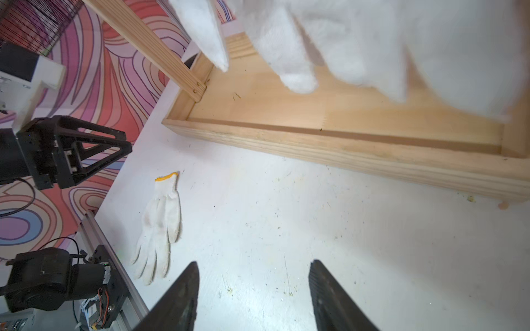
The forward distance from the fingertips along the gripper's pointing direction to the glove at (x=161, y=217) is 0.244 m.
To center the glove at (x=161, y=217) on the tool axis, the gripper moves 0.206 m to the left and 0.184 m down.
